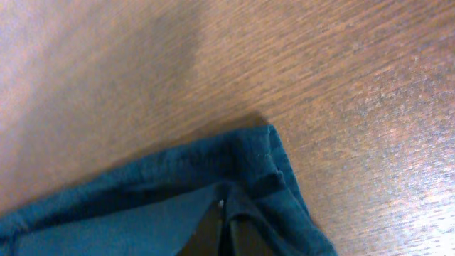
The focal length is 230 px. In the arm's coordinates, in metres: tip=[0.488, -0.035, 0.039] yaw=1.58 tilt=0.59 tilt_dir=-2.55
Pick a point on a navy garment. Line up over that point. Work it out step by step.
Navy garment: at (131, 213)
Where the gripper would land: (249, 191)
Gap right in the image: about -0.089 m
Gap up in the image: about -0.024 m
Image right, in the arm's axes = (cos(yaw), sin(yaw)) = (cos(1.58), sin(1.58)) = (-0.009, 1.000)
Image up, in the arm's axes = (-sin(yaw), cos(yaw)) = (-1.000, -0.009)
Move = gap right * image right + gap up * image up = -0.089 * (-0.009, 1.000) + (-0.024) * (-1.000, -0.009) = (0.025, -0.089) m
New position = tip + move = (0.488, -0.035) + (0.025, -0.089) = (0.513, -0.124) m
Distance to move = sqrt(0.025^2 + (-0.089)^2) = 0.092 m
Lined up before the move (within 0.02 m)? 0.092 >= 0.02, so no
